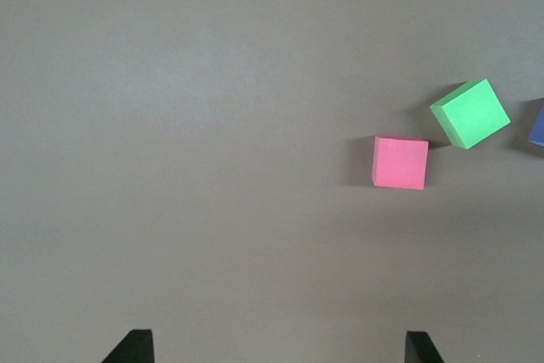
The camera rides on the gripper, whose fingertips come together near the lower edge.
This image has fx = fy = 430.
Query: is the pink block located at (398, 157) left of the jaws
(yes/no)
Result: no
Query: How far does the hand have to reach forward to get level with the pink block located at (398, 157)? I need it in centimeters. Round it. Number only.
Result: 37
